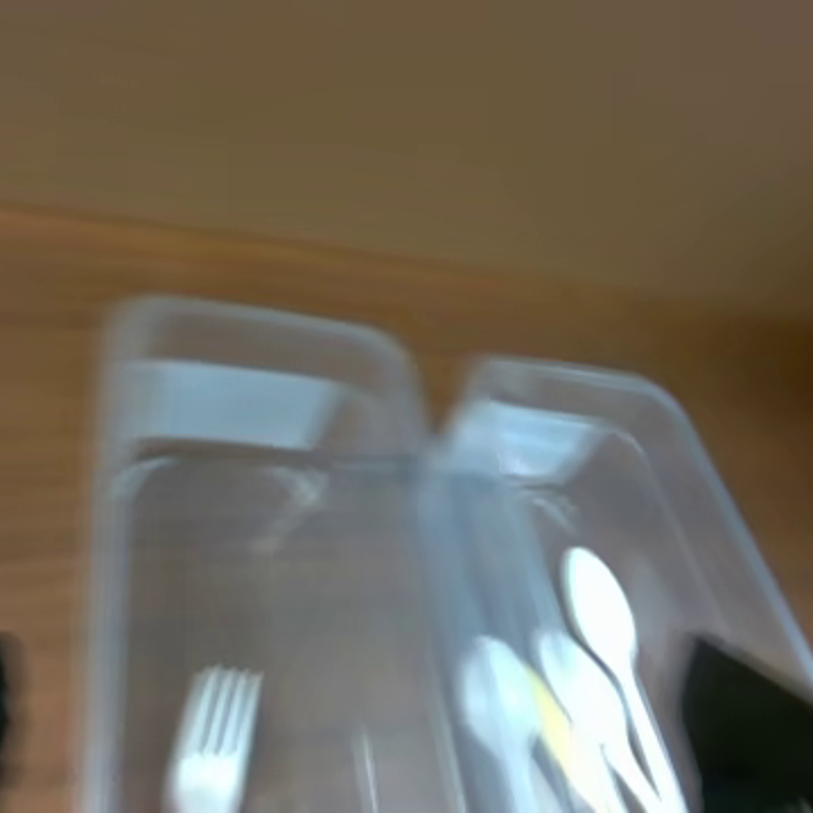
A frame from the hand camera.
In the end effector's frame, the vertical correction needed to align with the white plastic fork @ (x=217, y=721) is 182 millimetres down.
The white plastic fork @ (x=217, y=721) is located 241 millimetres from the end effector's fingertips.
